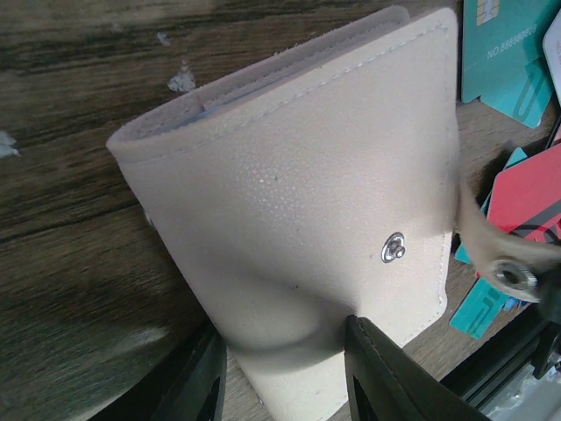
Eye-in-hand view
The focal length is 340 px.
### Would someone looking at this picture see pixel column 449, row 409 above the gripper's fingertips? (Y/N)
N.

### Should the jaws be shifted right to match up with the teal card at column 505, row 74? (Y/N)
Y

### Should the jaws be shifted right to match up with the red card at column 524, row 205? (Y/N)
Y

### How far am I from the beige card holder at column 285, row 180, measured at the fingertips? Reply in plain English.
4.8 cm in a straight line.

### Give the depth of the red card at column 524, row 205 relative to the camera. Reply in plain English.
It's 16.6 cm away.

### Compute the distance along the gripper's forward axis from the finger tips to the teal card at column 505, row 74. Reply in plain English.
The teal card at column 505, row 74: 6.1 cm.

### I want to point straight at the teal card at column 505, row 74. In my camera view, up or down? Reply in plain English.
The gripper should go up.

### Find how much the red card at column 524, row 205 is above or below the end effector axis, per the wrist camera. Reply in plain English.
0.5 cm up relative to the gripper axis.

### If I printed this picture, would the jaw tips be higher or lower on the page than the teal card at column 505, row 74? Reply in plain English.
In the picture, the jaw tips appear lower than the teal card at column 505, row 74.

